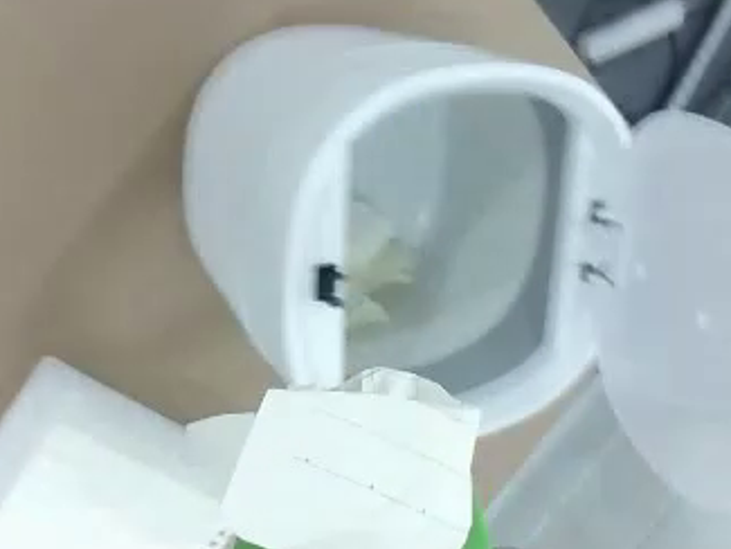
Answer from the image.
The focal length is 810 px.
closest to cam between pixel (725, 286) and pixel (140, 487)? pixel (725, 286)
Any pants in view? no
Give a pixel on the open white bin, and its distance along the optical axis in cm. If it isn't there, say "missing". (336, 203), 23.7 cm
